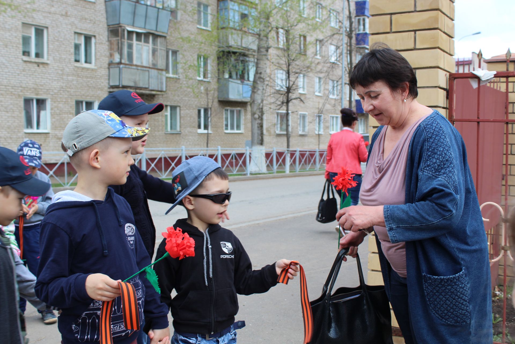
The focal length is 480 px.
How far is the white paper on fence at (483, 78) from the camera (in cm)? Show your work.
Edges: (471, 84), (496, 71)
Physical span ~ 19.1 cm
Apparent span = sqrt((496 - 471)**2 + (84 - 71)**2) = 28 px
Distance = focal length * physical span / apparent span = 480 * 19.1 / 28 = 327.4 cm
